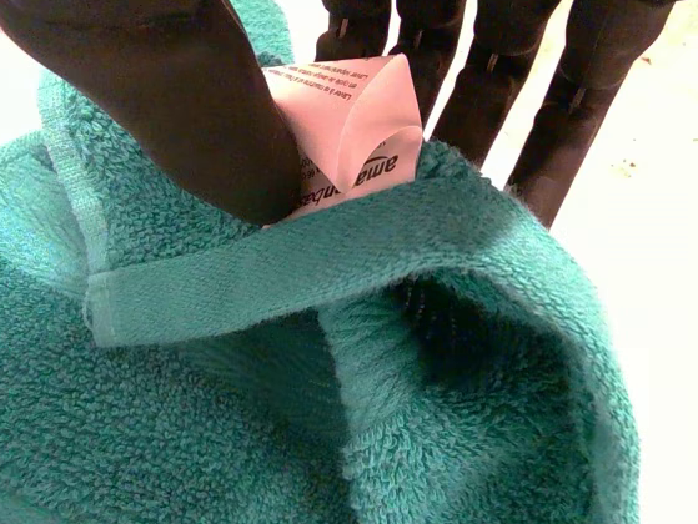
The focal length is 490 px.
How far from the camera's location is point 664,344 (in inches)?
17.83

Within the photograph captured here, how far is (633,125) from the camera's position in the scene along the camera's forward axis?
556 mm

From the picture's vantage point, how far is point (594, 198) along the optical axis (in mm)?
598

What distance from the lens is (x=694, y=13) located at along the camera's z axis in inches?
19.71

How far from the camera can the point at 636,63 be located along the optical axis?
1.777 feet

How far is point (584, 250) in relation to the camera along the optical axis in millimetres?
490

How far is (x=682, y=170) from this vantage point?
0.540 meters

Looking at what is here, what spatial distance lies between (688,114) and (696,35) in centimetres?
8.2

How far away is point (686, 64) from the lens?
0.515 meters

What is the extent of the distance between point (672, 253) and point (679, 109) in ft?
0.544

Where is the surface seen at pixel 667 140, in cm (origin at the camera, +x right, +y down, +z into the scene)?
(36.3, -13.9, 54.1)

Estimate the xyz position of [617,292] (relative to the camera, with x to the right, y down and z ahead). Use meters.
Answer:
(0.260, 0.030, 0.468)

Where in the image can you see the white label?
(349, 124)
